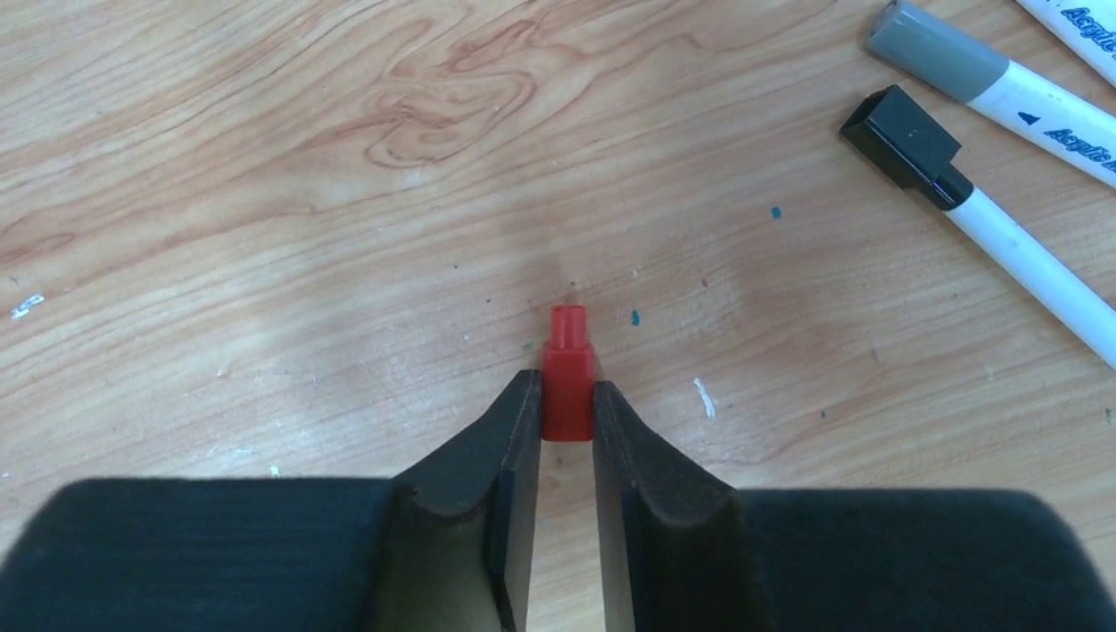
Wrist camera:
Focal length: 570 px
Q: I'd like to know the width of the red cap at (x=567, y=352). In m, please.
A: 0.013 meters
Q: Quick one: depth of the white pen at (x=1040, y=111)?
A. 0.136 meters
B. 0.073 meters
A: A
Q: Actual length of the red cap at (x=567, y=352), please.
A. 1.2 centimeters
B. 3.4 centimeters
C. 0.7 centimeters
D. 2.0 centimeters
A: B
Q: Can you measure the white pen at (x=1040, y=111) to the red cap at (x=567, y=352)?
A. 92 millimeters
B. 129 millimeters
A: B
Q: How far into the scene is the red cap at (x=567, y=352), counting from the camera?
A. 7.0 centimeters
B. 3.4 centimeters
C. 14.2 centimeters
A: C
